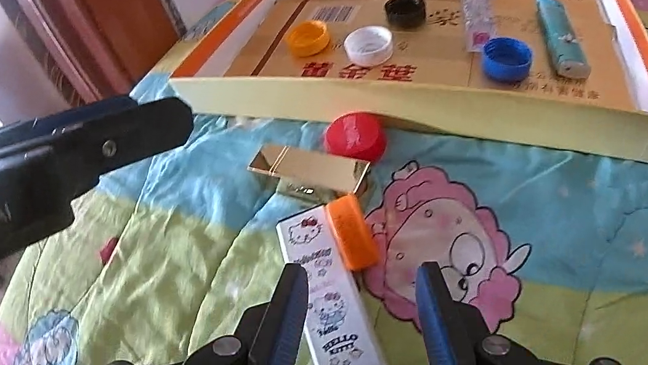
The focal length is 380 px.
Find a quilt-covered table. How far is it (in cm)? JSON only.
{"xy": [583, 330], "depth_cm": 12.1}
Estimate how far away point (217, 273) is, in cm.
16.9
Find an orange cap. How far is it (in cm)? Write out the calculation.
Position in the image: (353, 231)
Edge pixels: (339, 197), (365, 269)
Apparent size = sqrt((365 - 339)**2 + (269 - 197)**2) = 77 px
Physical size ~ 3.2 cm
Depth = focal length * physical size / apparent size = 380 * 3.2 / 77 = 15.8 cm
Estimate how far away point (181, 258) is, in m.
0.177
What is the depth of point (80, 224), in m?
0.207
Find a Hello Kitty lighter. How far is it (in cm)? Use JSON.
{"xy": [331, 309], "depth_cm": 13.8}
